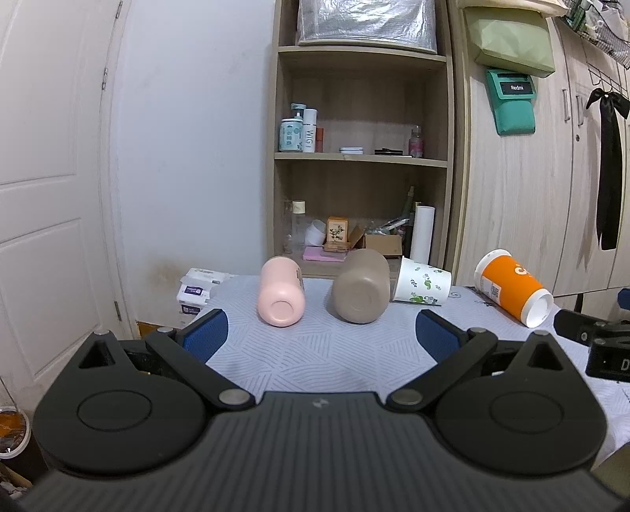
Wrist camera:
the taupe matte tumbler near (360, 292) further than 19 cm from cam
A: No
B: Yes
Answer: B: Yes
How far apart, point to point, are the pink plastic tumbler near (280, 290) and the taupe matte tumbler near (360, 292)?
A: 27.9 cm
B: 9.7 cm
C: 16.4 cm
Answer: B: 9.7 cm
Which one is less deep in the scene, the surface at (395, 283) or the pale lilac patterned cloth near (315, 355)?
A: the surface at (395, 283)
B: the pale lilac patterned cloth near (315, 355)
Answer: B: the pale lilac patterned cloth near (315, 355)
